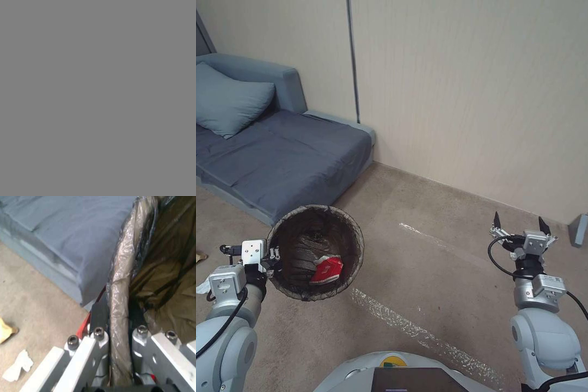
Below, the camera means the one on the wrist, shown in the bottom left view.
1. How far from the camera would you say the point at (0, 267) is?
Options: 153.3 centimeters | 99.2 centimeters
99.2 centimeters
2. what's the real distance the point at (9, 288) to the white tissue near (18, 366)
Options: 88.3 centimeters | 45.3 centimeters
45.3 centimeters
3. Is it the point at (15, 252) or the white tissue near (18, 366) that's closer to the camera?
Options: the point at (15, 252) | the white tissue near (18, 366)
the white tissue near (18, 366)
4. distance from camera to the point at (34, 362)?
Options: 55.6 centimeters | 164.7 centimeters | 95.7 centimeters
55.6 centimeters
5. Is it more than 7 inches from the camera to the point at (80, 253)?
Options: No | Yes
Yes
